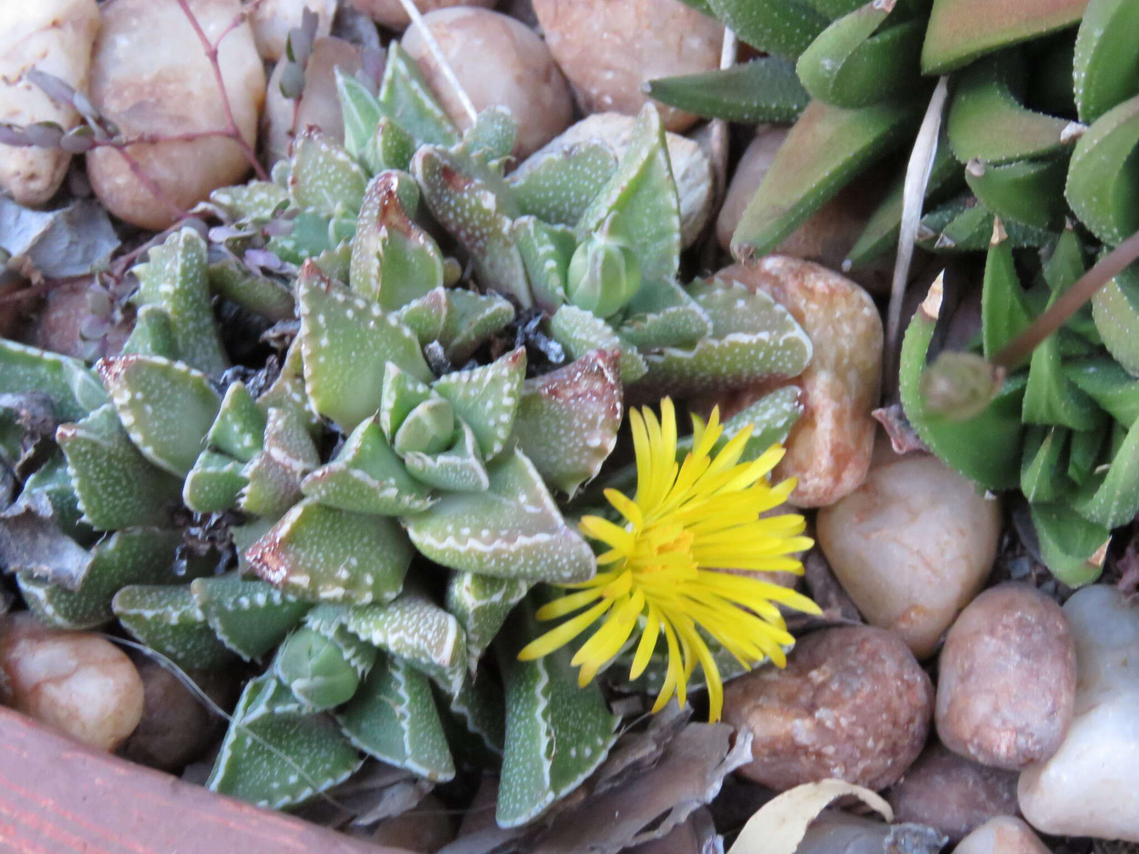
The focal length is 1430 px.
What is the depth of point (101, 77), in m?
0.280
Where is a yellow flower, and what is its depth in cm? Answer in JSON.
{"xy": [684, 561], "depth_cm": 23.0}
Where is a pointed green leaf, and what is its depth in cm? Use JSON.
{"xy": [505, 530], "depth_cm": 20.9}
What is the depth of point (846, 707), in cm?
25.0
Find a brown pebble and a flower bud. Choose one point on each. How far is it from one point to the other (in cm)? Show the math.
Brown pebble: pixel (835, 710), depth ≈ 25.1 cm
Flower bud: pixel (603, 273), depth ≈ 22.8 cm
Gap in the image plane ≈ 8.5 cm
Depth gap = 25.1 - 22.8 = 2.3 cm
Straight-line distance = sqrt(gap in the image plane^2 + depth gap^2) = sqrt(8.5^2 + 2.3^2) = 8.8 cm
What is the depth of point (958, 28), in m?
0.228
